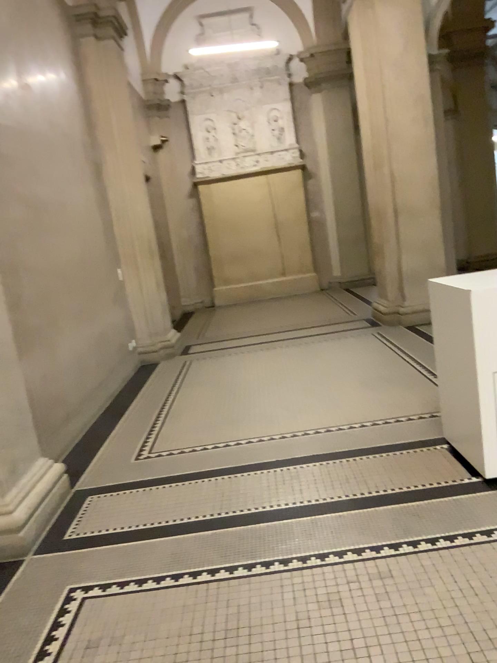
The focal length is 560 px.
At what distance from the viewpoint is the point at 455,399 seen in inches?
119

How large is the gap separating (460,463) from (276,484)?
1.01 m

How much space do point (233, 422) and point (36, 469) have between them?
1.56 metres

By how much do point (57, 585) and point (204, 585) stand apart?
2.30 ft

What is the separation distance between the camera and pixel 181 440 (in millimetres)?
4062

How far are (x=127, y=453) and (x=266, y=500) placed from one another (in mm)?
1379

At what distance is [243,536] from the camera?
8.67 ft

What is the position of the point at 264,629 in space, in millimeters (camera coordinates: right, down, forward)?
(53, 1099, 2037)

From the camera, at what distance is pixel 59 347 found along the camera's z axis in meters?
4.43

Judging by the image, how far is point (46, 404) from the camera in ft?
13.2

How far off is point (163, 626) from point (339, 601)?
68 centimetres

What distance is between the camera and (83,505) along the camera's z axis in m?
3.23

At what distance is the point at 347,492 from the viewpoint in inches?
118

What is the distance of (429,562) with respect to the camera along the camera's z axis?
2240 millimetres

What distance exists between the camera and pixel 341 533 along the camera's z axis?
2527mm

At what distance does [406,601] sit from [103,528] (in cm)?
161

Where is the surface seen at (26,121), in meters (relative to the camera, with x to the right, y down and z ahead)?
(-1.74, -1.61, 4.31)

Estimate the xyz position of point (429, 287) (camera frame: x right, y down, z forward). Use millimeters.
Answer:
(984, -230, 3033)
